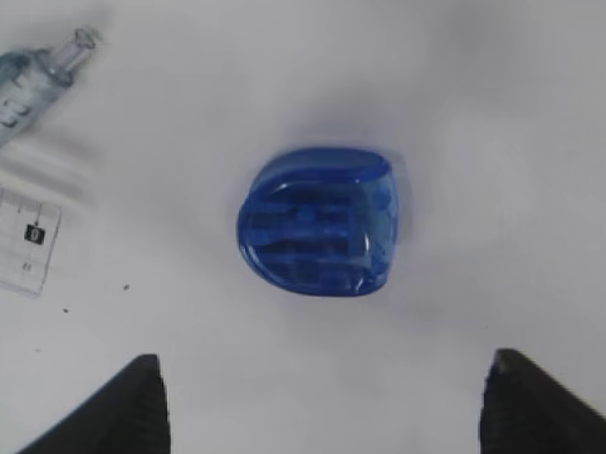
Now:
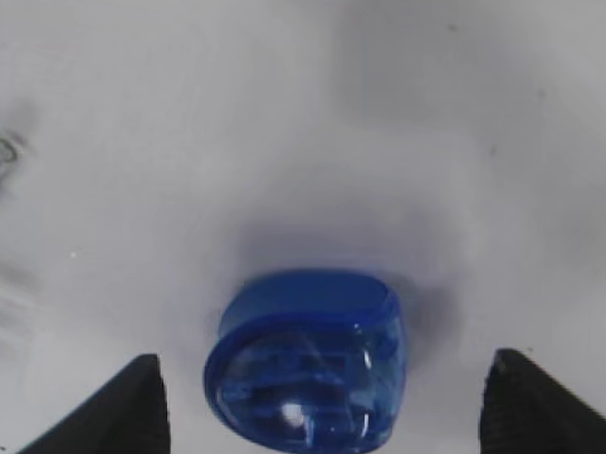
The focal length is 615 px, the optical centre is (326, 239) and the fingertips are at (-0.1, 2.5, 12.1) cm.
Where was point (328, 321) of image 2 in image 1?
[335, 176]
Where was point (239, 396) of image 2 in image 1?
[265, 243]
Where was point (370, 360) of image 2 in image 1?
[368, 213]
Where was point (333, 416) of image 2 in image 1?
[339, 261]
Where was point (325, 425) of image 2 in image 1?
[332, 268]
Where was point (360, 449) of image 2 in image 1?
[360, 290]
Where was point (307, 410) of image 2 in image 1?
[318, 255]
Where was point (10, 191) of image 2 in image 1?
[85, 79]
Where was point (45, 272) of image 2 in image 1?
[110, 149]
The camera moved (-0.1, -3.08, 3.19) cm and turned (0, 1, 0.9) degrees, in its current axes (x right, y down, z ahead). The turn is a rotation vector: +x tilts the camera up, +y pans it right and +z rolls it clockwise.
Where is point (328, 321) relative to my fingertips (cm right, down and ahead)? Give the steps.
Same point in image 1: (335, 176)
Lens distortion: small
With the camera's turn undone = (335, 176) rotated by (0, -1, -0.9) degrees = (323, 176)
Parallax in y = 176 - 321 = -145 px
Pixels from centre = 176 - 239 = -63 px
Depth = (focal length * move down - pixels from centre * move ahead) / parallax = (615 * (-3.08) - (-63) * 3.19) / (-145) = (-1894.2 - (-200.97)) / (-145) = -1693.23 / (-145) = 11.7 cm
Right of the camera = (x - centre x) * depth / focal length = (328 - 326) * 11.7 / 615 = 0.0 cm
Down from the camera = (y - centre y) * depth / focal length = (321 - 239) * 11.7 / 615 = 1.6 cm
Offset = (right, down, depth) - fingertips = (0.0, 1.6, 11.7) - (-0.1, 2.5, 12.1) = (0.1, -0.9, -0.4) cm
Is that point where the fingertips would close? maybe
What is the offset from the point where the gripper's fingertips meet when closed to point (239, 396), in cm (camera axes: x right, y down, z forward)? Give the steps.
Same point in image 1: (265, 243)
Lens distortion: small
With the camera's turn undone = (265, 243) rotated by (0, -1, -0.9) degrees = (254, 244)
Parallax in y = 244 - 396 = -152 px
Pixels from centre = 244 - 239 = 5 px
Depth = (focal length * move down - pixels from centre * move ahead) / parallax = (615 * (-3.08) - 5 * 3.19) / (-152) = (-1894.2 - 15.95) / (-152) = -1910.15 / (-152) = 12.6 cm
Right of the camera = (x - centre x) * depth / focal length = (239 - 326) * 12.6 / 615 = -1.8 cm
Down from the camera = (y - centre y) * depth / focal length = (396 - 239) * 12.6 / 615 = 3.2 cm
Offset = (right, down, depth) - fingertips = (-1.8, 3.2, 12.6) - (-0.1, 2.5, 12.1) = (-1.7, 0.7, 0.5) cm
Is that point where the fingertips would close? yes
